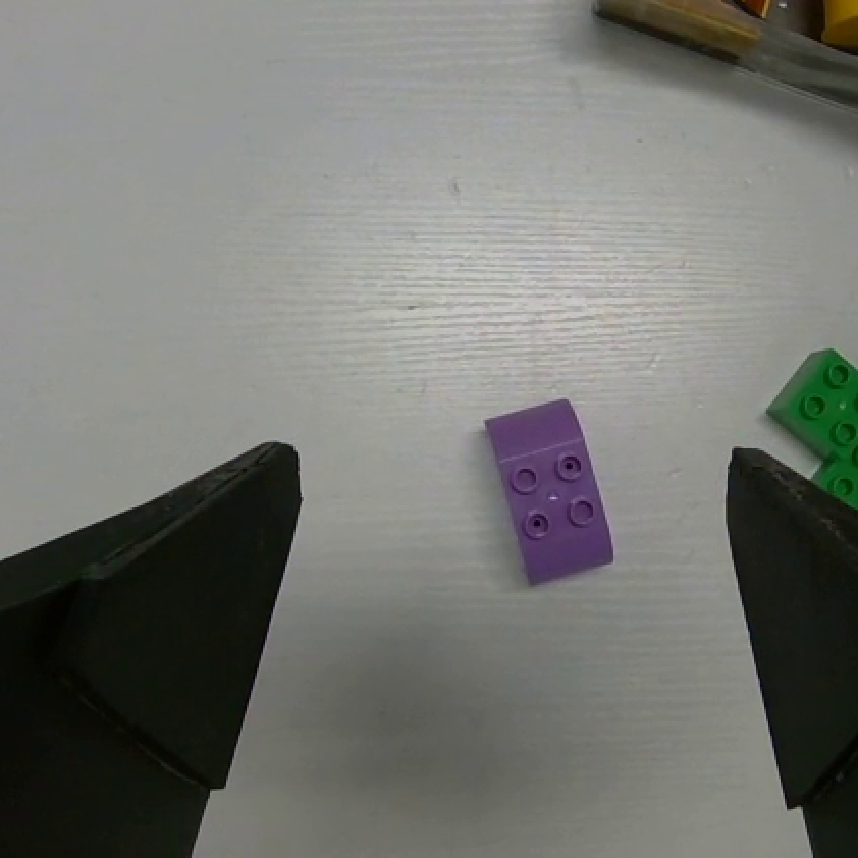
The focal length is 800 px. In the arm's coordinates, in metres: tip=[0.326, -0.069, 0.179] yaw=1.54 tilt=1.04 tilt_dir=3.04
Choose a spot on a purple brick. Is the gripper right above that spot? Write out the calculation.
Purple brick: pixel (551, 518)
Going straight down, the gripper lands at: (473, 481)
Error right in the image ≈ 0.025 m
Error up in the image ≈ -0.013 m
Image right, in the arm's axes = (cos(yaw), sin(yaw)) = (cos(1.54), sin(1.54)) = (0.031, 1.000)
Image up, in the arm's axes = (-sin(yaw), cos(yaw)) = (-1.000, 0.031)
Move = error right × image right + error up × image up = 0.025 × (0.031, 1.000) + (-0.013) × (-1.000, 0.031) = (0.014, 0.025) m
New position = tip + move = (0.326, -0.069) + (0.014, 0.025) = (0.340, -0.044) m
Distance to move = √(0.014² + 0.025²) = 0.029 m
Lined up (within 0.02 m)? 0.029 ≥ 0.02, so no
